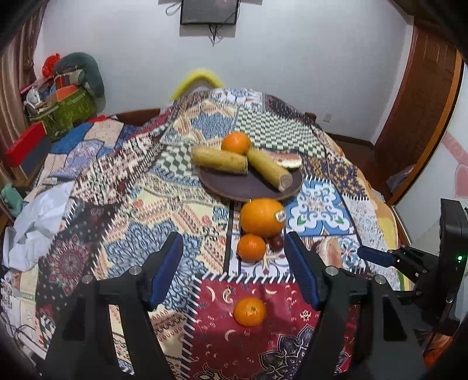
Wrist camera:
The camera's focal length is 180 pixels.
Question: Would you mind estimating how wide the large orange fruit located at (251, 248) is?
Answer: 36 mm

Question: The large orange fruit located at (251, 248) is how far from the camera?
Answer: 207 mm

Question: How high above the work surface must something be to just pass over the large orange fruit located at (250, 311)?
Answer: 31 mm

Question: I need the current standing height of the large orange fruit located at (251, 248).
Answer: 24 mm

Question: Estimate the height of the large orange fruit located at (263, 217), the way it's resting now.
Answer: 53 mm

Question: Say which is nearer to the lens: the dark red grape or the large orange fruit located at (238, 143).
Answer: the dark red grape

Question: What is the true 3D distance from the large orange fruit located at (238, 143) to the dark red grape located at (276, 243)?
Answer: 205 mm

